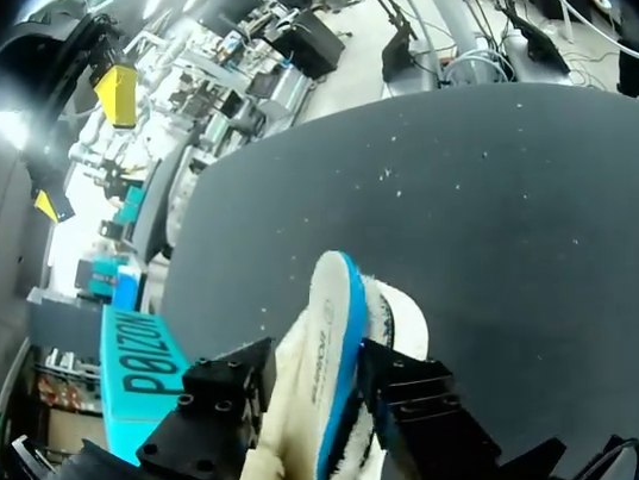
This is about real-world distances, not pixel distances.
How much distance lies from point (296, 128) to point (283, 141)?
0.028 m

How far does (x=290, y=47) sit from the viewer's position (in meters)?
1.579

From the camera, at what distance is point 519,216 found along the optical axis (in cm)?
12.6

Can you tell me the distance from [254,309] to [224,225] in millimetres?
177

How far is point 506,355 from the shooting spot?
10.7 cm

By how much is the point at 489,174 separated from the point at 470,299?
3.54 inches

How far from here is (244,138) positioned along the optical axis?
221.7 centimetres

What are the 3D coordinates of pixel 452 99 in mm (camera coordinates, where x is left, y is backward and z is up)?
(-123, -183, 131)

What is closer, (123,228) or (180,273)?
(180,273)

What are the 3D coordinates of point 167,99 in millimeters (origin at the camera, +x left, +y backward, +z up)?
(2179, -2729, 2066)

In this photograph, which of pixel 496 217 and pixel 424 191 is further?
pixel 424 191

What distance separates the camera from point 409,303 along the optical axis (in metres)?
0.158

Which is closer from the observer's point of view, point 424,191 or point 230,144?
point 424,191

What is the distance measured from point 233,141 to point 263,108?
1005 millimetres

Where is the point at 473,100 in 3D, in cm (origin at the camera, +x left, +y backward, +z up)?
(-13.6, -16.8, 12.6)

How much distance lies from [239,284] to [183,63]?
2127mm

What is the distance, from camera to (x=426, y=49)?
759mm

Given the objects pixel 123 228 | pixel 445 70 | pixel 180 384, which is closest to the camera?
pixel 180 384

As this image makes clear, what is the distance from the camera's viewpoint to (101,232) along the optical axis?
3433 millimetres

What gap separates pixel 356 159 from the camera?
0.785ft

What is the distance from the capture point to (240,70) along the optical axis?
5.630ft

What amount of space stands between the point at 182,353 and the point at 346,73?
2.001 m

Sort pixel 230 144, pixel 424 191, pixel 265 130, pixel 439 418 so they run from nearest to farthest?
pixel 439 418 → pixel 424 191 → pixel 265 130 → pixel 230 144
